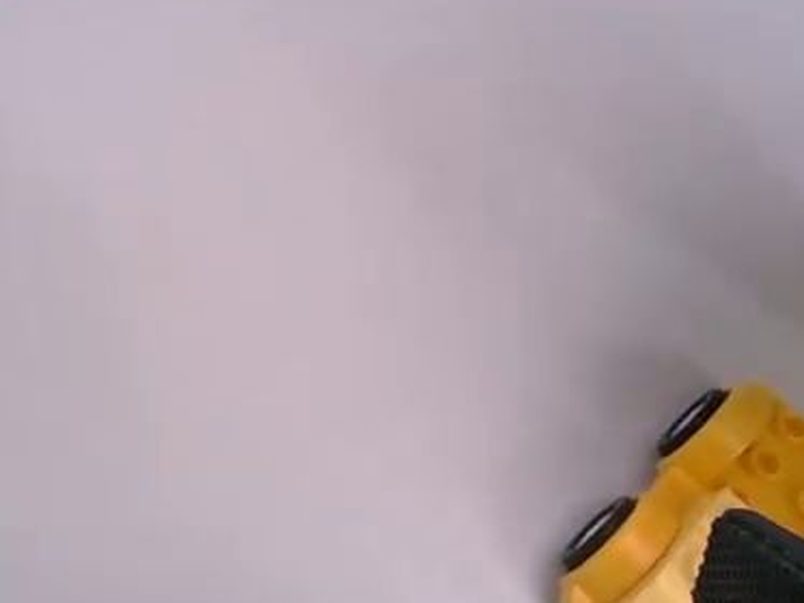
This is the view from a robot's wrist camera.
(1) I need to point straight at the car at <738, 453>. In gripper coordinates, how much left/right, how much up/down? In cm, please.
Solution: right 12.3 cm; down 7.9 cm
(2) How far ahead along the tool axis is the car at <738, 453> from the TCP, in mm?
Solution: 115 mm
